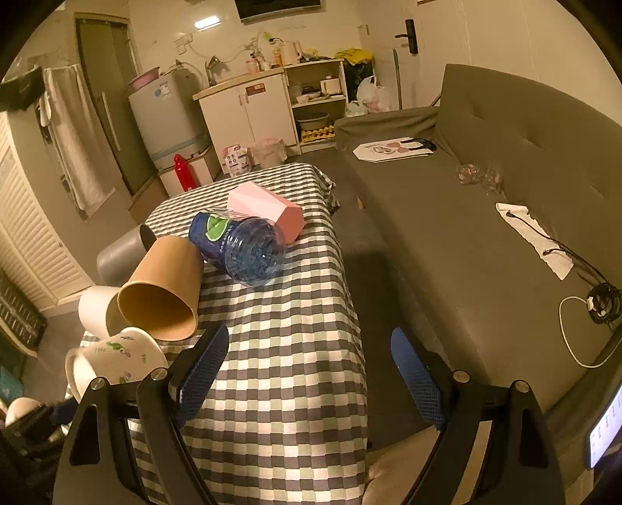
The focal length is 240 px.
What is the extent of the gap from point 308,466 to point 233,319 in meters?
0.15

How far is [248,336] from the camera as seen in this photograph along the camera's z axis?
0.681 ft

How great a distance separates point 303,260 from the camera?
26.5cm

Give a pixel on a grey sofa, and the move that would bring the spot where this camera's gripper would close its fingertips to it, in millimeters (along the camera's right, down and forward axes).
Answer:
(485, 232), offset (465, -112, 382)

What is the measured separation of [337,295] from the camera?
227 mm

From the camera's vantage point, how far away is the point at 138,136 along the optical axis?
1.42 metres

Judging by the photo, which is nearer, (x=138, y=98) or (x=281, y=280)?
(x=281, y=280)

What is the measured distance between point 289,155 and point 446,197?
5.097ft

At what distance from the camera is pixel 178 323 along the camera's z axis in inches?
8.95

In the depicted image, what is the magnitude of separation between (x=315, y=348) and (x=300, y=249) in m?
0.13

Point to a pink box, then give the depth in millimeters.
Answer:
(269, 207), 266 millimeters

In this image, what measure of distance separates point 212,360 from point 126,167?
195.7cm

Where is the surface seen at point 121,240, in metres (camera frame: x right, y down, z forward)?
(-0.276, -0.030, 0.268)

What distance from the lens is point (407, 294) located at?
0.81 metres

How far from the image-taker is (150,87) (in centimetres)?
115.4

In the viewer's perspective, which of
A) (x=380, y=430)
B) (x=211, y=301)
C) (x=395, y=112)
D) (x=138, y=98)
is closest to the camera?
(x=211, y=301)

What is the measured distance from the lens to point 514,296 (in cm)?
37.2

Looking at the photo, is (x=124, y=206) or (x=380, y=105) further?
(x=380, y=105)

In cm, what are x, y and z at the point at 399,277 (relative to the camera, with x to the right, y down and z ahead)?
(34.2, 6.3, 87.4)
